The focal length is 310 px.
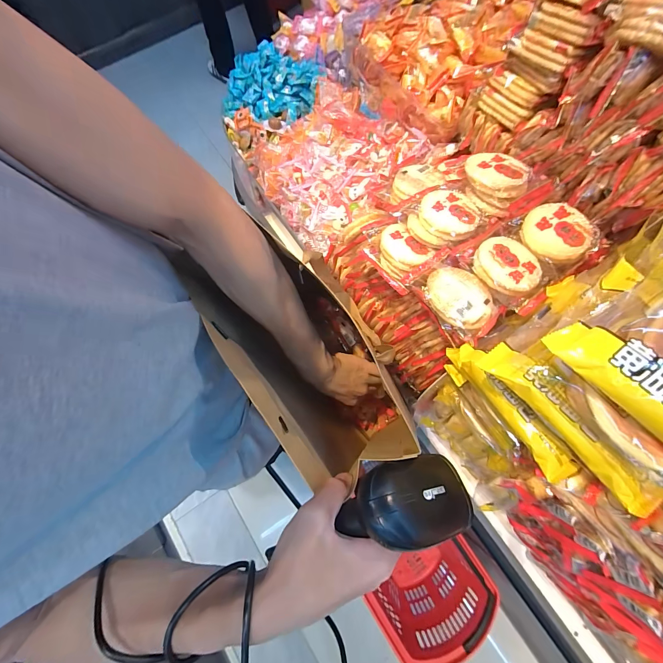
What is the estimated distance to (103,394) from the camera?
218mm

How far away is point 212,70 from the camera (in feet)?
6.695

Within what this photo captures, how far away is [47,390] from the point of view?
0.600 ft

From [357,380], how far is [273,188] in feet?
1.397

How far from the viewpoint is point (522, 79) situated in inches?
15.46

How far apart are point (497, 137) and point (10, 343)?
54.3 centimetres

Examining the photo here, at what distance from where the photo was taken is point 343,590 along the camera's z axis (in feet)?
0.710

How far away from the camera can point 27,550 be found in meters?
0.217

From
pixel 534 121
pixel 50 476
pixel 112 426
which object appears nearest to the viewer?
pixel 50 476

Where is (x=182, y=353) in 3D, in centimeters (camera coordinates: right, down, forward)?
(-14.1, 2.1, 29.1)

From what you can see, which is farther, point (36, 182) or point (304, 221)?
point (304, 221)

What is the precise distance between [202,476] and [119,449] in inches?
4.71

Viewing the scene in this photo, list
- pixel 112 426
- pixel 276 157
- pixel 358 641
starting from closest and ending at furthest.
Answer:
1. pixel 112 426
2. pixel 276 157
3. pixel 358 641

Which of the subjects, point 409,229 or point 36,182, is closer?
point 36,182

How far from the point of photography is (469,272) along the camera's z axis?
351mm

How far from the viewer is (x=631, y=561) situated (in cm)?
26.0

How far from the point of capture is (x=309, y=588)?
0.710 feet

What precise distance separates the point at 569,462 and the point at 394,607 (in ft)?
3.140

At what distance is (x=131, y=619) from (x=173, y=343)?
0.727 ft

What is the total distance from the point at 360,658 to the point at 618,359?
1.543 meters

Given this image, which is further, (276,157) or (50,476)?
(276,157)

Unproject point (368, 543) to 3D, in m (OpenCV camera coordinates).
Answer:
(0.028, 0.159, 0.231)

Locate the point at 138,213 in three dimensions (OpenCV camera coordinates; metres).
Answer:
(-0.138, -0.084, 0.220)
